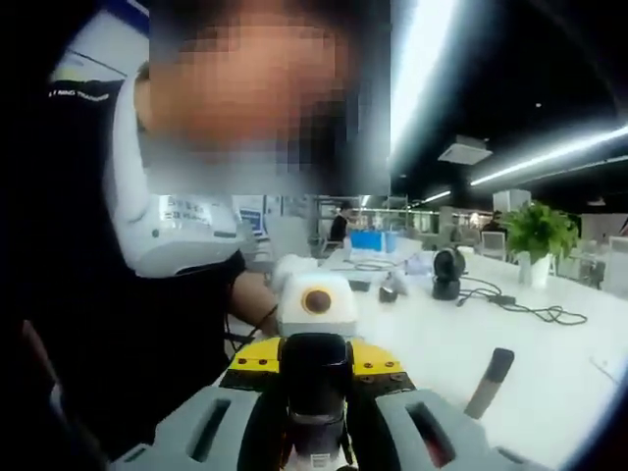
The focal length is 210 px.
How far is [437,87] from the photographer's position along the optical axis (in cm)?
186.3

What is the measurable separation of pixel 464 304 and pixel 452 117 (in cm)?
340.1

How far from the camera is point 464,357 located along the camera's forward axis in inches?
9.15

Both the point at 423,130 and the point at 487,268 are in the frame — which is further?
the point at 423,130

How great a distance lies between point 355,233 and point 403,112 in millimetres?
2441

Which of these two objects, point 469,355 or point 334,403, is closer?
point 334,403

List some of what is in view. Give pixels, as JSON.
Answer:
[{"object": "potted plant", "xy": [537, 235]}]

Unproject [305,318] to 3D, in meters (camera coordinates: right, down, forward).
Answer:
(-0.017, 0.069, 0.186)

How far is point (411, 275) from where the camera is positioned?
2.549ft

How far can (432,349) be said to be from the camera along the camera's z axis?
27.3cm

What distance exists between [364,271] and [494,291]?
21.00 inches

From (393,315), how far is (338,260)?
2.286 feet

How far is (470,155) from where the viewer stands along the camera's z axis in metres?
3.199

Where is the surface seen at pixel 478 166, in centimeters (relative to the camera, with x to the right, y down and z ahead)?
(350.6, -178.3, 354.2)

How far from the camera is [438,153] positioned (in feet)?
12.293

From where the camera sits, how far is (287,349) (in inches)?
3.42

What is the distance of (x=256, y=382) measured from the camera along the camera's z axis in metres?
0.064

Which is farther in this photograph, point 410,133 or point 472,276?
point 410,133
